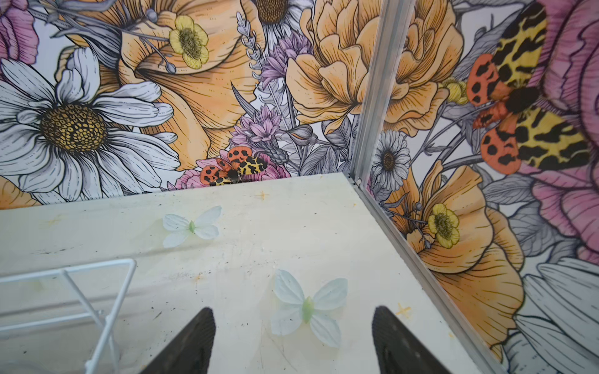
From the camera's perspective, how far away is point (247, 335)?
236 mm

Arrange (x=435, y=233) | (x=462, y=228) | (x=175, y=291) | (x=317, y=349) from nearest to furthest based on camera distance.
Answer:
(x=317, y=349) → (x=175, y=291) → (x=462, y=228) → (x=435, y=233)

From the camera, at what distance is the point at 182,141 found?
42.4 centimetres

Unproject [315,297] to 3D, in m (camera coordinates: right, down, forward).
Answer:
(0.021, 0.138, 0.274)

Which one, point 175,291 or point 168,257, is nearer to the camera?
point 175,291

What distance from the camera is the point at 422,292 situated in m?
0.288

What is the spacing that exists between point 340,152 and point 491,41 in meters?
0.308

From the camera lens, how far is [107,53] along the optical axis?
330mm

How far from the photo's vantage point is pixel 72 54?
0.320 m

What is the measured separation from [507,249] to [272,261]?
297mm

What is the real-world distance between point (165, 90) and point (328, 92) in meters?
0.304

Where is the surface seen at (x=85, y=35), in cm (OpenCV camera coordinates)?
(-31.6, -20.9, 31.4)

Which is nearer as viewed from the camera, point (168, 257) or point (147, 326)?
point (147, 326)

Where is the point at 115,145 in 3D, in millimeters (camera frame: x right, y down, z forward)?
(-353, -74, 398)

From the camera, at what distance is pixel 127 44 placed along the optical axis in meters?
0.330

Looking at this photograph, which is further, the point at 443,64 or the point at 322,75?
the point at 322,75

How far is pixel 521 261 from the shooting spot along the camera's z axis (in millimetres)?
241

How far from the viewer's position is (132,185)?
1.466 feet

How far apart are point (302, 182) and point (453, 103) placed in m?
0.293

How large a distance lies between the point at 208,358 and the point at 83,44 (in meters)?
0.456

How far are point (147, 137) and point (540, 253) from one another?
59.6 centimetres

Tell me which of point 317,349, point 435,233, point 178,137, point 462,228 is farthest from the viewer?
point 178,137

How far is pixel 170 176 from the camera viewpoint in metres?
0.458
